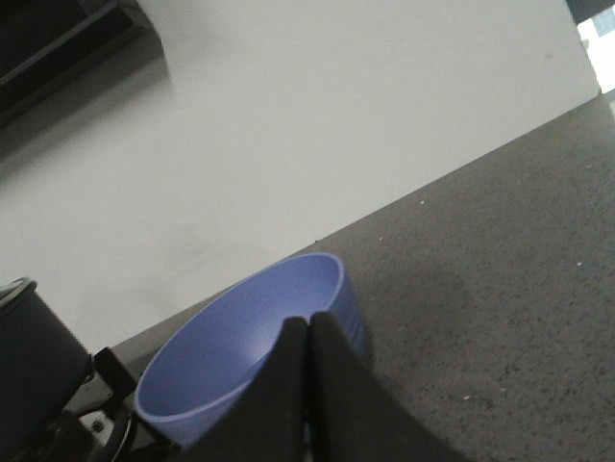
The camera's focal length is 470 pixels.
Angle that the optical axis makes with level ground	16°
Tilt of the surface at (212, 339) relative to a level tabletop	74°
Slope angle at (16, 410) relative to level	83°
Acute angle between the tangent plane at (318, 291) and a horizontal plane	72°
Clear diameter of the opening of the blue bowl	13.9 centimetres
